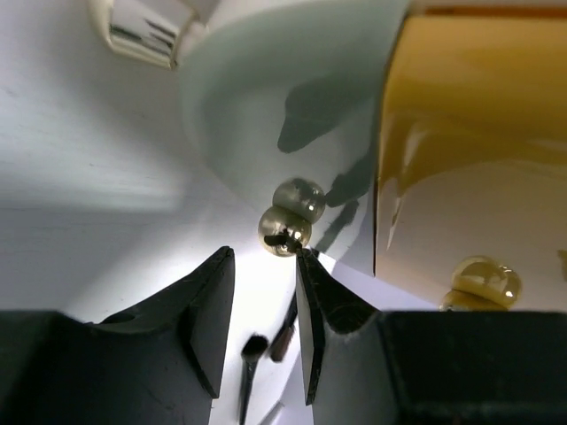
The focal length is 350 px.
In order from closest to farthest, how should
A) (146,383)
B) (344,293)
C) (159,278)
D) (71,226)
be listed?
(146,383), (344,293), (71,226), (159,278)

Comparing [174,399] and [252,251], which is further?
[252,251]

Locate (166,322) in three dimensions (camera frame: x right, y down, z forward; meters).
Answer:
(-0.022, 0.021, 0.070)

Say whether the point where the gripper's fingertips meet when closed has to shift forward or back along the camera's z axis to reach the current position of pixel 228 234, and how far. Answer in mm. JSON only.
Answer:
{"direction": "forward", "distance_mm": 82}

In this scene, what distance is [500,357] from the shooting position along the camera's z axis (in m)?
0.032

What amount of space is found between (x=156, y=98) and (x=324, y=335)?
11.2 cm

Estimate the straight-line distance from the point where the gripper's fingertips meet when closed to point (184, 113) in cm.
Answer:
7.0

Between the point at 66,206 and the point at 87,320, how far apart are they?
5.8 cm

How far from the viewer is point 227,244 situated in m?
0.236

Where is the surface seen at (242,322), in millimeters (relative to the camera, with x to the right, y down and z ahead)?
(-32, 99, 322)

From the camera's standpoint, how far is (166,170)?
0.156 metres

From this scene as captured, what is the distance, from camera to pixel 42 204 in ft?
0.365

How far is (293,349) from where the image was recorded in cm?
59.6

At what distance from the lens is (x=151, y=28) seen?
101mm

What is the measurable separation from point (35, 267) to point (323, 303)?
0.100 m

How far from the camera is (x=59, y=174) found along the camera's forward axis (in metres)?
0.112

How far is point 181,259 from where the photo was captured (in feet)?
0.639

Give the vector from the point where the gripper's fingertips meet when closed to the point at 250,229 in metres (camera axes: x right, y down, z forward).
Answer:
(-0.014, -0.006, 0.110)

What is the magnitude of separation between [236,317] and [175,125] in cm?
20.1

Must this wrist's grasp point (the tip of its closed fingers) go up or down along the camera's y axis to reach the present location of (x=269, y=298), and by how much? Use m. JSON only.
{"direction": "down", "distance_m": 0.071}

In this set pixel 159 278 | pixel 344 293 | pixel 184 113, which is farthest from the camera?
pixel 159 278

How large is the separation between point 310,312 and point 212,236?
138 millimetres

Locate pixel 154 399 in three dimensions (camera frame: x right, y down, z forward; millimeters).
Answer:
(-23, 35, 65)

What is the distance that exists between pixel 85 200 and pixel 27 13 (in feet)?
0.194

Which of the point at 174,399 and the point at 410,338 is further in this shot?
the point at 174,399

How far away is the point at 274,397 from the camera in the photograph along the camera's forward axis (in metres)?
0.622

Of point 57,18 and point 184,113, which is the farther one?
point 184,113
